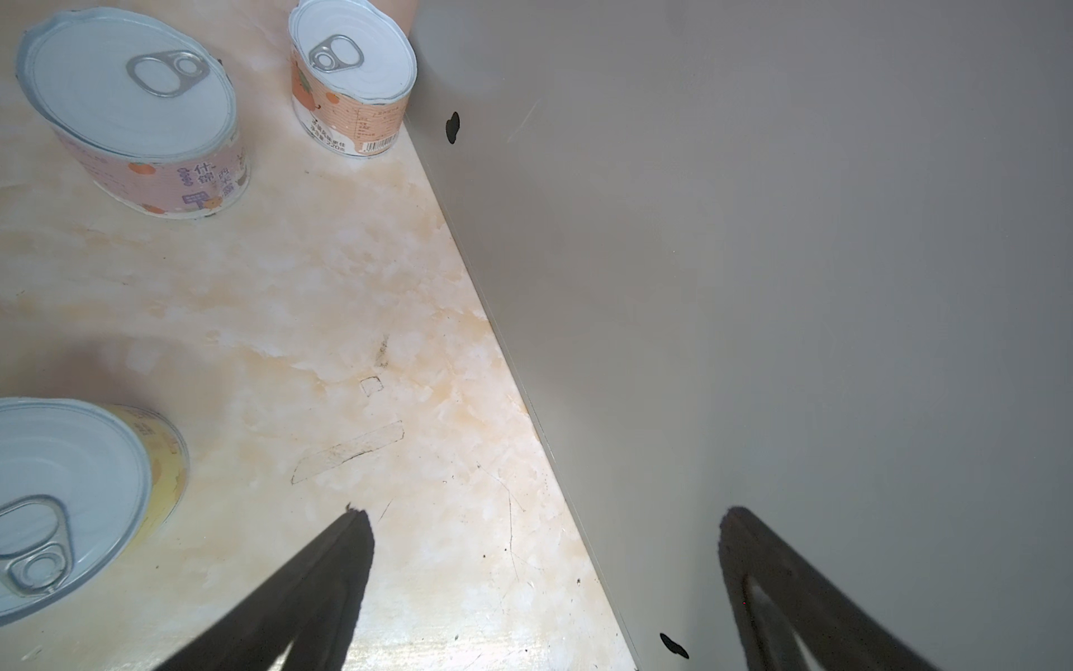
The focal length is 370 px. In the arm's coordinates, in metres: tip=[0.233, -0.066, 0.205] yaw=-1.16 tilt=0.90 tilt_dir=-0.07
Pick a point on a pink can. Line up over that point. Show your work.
Pink can: pixel (132, 91)
Where the gripper would land: (393, 478)
Error right in the image: about -0.149 m
Error up in the image: about 0.172 m
Image right, in the arm's axes = (cos(yaw), sin(yaw)) = (cos(-1.16), sin(-1.16)) = (0.399, -0.917)
Image up, in the arm's axes = (-sin(yaw), cos(yaw)) = (0.917, 0.399)
Move = error right * image right + error up * image up = -0.149 * (0.399, -0.917) + 0.172 * (0.917, 0.399) = (0.098, 0.205) m
Goal = tip + move = (0.233, -0.066) + (0.098, 0.205) = (0.331, 0.139) m
Length of the move = sqrt(0.098^2 + 0.205^2) = 0.227 m
Lined up to begin with (within 0.02 m)? 0.227 >= 0.02, so no
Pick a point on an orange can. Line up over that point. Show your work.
Orange can: pixel (352, 52)
Where the gripper would land: (393, 478)
Error right in the image: about -0.064 m
Error up in the image: about 0.247 m
Image right, in the arm's axes = (cos(yaw), sin(yaw)) = (cos(-1.16), sin(-1.16)) = (0.399, -0.917)
Image up, in the arm's axes = (-sin(yaw), cos(yaw)) = (0.917, 0.399)
Move = error right * image right + error up * image up = -0.064 * (0.399, -0.917) + 0.247 * (0.917, 0.399) = (0.201, 0.157) m
Goal = tip + move = (0.233, -0.066) + (0.201, 0.157) = (0.434, 0.091) m
Length of the move = sqrt(0.201^2 + 0.157^2) = 0.255 m
Lined up to begin with (within 0.02 m)? 0.255 >= 0.02, so no
